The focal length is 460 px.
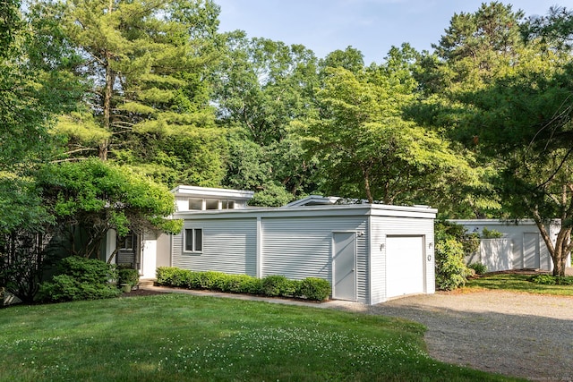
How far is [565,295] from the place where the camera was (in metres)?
15.8

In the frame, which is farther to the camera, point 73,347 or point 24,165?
point 24,165

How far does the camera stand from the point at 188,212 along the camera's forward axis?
18234 mm

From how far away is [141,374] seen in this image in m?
5.82

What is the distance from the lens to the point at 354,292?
13.5 metres

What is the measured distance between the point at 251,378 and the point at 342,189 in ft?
57.9

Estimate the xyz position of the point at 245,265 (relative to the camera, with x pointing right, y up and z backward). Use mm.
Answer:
(-1454, -2652, -16359)

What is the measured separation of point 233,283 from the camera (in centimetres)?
1581

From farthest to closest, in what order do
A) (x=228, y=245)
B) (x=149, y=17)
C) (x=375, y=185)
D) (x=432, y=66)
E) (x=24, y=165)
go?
(x=432, y=66) > (x=149, y=17) > (x=375, y=185) > (x=228, y=245) > (x=24, y=165)

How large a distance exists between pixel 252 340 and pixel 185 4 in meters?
34.5

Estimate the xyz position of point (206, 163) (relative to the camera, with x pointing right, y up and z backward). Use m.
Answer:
(-5.46, 1.89, -31.25)

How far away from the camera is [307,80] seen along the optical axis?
1581 inches

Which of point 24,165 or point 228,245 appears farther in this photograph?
point 228,245

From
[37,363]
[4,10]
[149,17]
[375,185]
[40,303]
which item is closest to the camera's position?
[37,363]

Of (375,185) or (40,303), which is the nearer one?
(40,303)

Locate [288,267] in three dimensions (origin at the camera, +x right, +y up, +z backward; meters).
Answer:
(0.07, -2.54, -15.14)

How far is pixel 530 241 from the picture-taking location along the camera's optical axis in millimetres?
26297

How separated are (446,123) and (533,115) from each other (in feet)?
4.30

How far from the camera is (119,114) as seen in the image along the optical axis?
28.0 metres

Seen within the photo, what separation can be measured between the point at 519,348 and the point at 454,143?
4.01 meters

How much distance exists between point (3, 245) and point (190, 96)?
20.4 metres

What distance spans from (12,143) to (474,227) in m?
22.8

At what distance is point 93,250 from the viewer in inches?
601
